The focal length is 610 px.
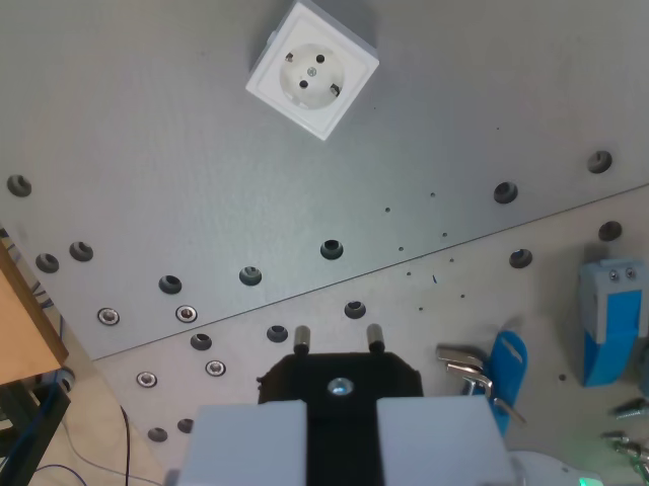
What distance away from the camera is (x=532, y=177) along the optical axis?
1.536 ft

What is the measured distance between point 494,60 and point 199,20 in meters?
0.198

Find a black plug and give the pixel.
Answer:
(341, 381)

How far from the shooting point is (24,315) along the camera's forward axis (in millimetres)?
539

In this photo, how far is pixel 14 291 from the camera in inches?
20.84

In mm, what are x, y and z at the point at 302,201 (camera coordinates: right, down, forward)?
(-12, -42, 479)

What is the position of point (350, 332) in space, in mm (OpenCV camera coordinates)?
(28, 65, 538)

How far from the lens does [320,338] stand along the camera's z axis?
54.1cm

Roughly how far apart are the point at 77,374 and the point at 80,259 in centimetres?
152.5

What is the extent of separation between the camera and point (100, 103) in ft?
1.459

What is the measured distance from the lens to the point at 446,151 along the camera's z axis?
45.8 centimetres

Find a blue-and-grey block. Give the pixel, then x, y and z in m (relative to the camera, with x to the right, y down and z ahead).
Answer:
(613, 319), at (0.226, 0.047, 0.482)

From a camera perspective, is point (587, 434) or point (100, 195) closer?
point (100, 195)

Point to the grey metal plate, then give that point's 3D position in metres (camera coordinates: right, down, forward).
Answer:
(183, 152), at (-0.099, -0.077, 0.461)

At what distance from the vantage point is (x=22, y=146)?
46.0 centimetres

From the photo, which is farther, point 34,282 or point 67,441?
point 67,441

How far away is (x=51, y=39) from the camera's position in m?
0.424

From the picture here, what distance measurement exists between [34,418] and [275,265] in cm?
147.5

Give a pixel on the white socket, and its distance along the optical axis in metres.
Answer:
(311, 68), 0.396 metres

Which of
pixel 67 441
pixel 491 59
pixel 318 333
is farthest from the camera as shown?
pixel 67 441

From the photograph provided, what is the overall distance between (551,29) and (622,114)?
0.084m
